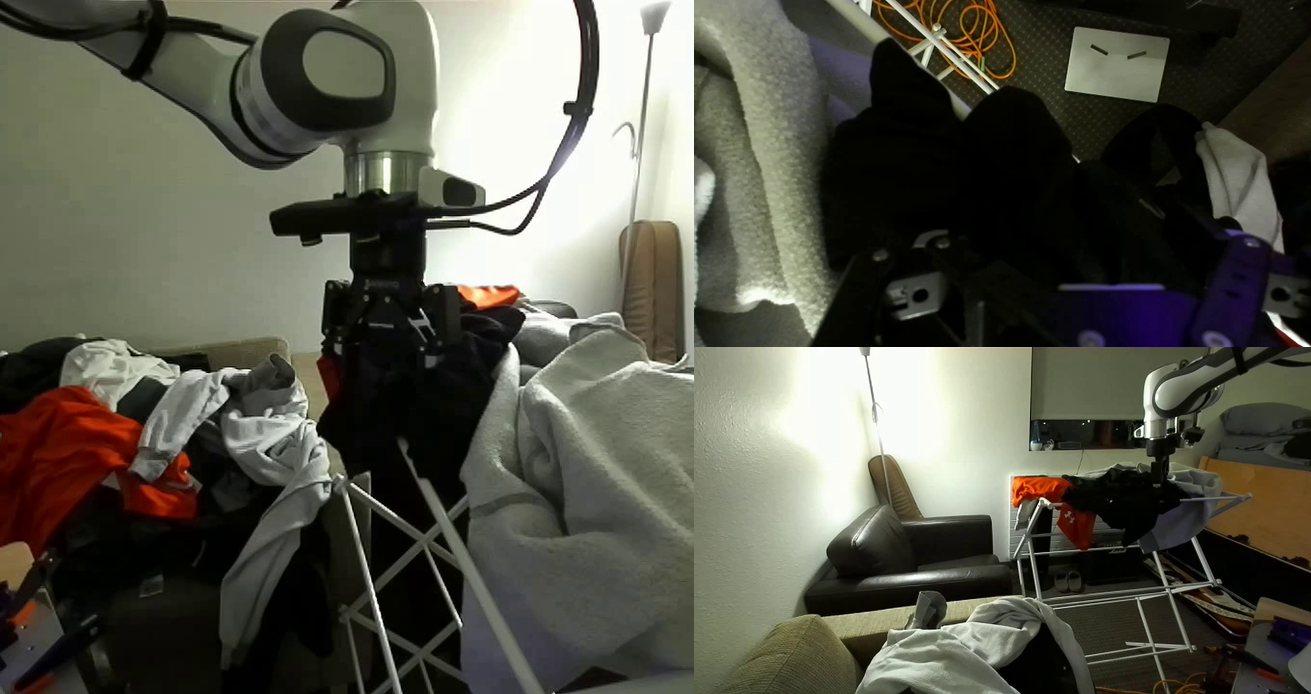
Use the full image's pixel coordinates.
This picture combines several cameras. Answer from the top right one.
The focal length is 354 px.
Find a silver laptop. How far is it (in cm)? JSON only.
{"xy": [1115, 65], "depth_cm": 112.4}
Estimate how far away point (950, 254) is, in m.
0.11
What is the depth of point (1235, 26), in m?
1.02
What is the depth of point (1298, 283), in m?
0.11
